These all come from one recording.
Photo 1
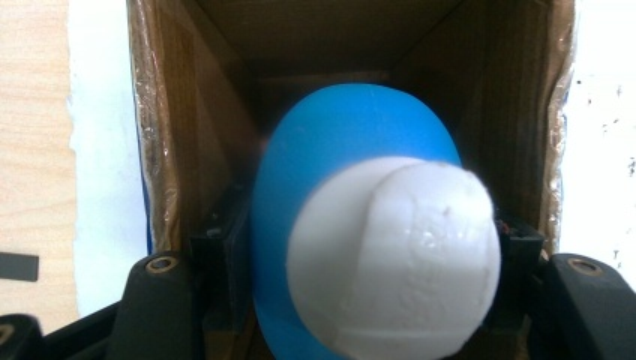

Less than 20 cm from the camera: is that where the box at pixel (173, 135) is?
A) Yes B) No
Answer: A)
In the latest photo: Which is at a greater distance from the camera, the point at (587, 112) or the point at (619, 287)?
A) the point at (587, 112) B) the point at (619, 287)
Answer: A)
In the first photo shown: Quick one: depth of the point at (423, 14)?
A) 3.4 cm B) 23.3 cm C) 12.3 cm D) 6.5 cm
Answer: C)
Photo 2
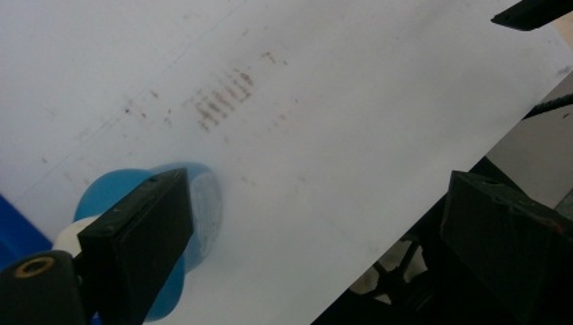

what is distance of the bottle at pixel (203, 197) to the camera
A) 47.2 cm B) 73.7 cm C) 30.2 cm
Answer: C)
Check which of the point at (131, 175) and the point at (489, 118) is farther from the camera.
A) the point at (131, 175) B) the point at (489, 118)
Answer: B)
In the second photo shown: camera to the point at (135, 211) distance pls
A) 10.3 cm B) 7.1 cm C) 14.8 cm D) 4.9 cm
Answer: B)
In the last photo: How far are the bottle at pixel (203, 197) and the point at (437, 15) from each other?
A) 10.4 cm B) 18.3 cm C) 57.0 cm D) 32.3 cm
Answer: D)
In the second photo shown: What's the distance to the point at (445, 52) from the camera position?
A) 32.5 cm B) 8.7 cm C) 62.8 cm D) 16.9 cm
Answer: A)
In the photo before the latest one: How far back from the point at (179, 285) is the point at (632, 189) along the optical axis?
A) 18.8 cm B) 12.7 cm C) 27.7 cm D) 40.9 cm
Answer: A)
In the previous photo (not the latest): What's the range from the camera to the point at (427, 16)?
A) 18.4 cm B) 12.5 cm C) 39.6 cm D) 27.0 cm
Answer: B)
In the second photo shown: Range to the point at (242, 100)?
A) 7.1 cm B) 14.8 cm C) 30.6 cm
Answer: C)
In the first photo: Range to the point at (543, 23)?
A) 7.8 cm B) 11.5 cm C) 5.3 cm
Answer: A)
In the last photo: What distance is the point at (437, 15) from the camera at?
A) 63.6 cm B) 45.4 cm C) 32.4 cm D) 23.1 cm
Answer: C)
